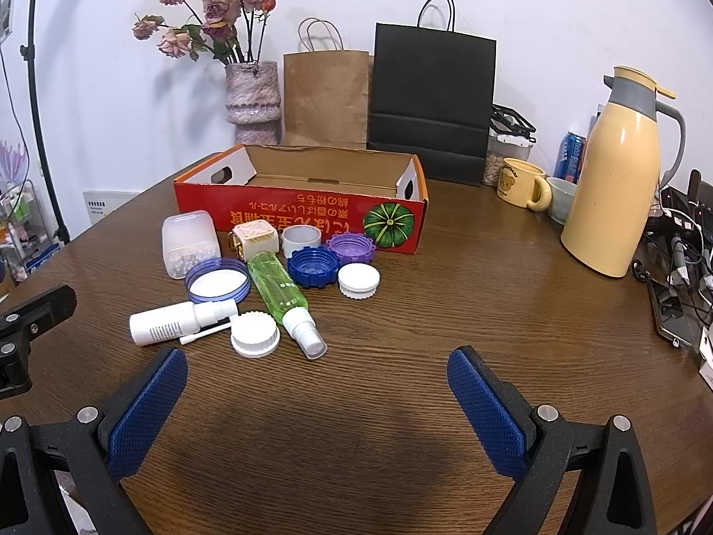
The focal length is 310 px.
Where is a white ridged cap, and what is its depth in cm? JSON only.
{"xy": [255, 333], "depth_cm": 23.8}
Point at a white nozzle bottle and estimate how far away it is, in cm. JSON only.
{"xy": [177, 323], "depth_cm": 23.6}
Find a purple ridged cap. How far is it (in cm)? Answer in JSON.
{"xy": [350, 248], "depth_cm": 34.5}
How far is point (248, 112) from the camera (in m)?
0.634
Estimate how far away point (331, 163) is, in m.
0.549
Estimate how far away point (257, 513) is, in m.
0.132
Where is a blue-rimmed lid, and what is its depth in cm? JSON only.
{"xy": [216, 280], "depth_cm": 31.6}
